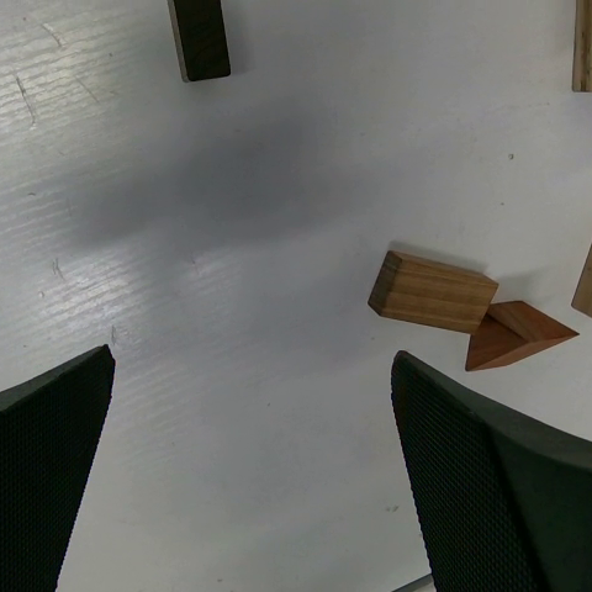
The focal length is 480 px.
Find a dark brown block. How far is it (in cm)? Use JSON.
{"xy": [199, 37], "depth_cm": 15.4}
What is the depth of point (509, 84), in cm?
21.5
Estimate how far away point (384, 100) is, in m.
0.205
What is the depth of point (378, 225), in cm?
22.8
